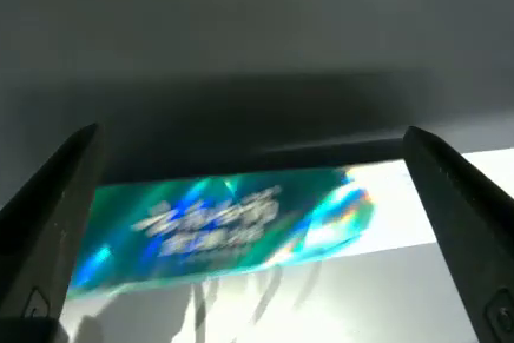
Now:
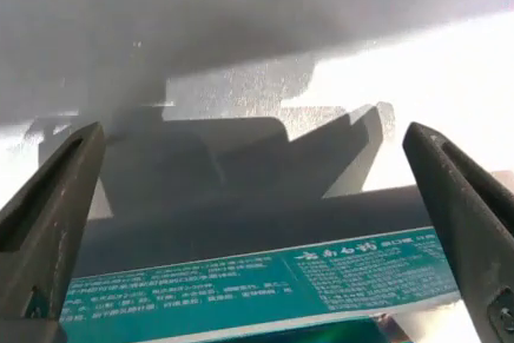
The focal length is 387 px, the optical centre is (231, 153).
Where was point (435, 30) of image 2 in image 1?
[365, 135]
